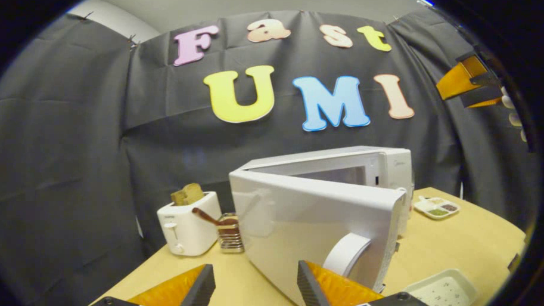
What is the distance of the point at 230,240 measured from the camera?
47.9 cm

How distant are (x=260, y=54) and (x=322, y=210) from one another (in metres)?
1.01

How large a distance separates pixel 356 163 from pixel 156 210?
0.89 metres

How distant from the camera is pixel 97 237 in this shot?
0.47 m

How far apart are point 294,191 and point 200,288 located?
14.7 centimetres

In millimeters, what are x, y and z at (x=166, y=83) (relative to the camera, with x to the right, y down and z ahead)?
(-544, -447, 852)

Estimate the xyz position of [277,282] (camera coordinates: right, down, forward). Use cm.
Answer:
(1.8, 26.2, 26.9)

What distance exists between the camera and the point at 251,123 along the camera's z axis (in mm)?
861

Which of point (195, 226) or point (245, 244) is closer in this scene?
point (245, 244)

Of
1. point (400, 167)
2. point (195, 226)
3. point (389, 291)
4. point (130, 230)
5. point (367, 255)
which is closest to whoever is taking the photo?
point (367, 255)

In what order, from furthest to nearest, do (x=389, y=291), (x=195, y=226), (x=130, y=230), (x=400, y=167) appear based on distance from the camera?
1. (x=130, y=230)
2. (x=195, y=226)
3. (x=400, y=167)
4. (x=389, y=291)

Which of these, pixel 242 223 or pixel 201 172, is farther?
pixel 201 172

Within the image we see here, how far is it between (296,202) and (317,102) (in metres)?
0.79

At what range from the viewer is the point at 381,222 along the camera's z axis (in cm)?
11.5

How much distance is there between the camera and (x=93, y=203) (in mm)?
504

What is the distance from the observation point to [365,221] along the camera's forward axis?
127mm

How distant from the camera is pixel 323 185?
0.18m

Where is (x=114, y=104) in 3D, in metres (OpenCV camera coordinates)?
(-0.781, -0.328, 0.696)

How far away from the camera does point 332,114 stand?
34.65 inches

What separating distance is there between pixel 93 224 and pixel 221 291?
66.1cm

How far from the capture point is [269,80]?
89.1 cm

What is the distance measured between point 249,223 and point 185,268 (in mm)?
274

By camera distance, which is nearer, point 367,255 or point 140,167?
point 367,255
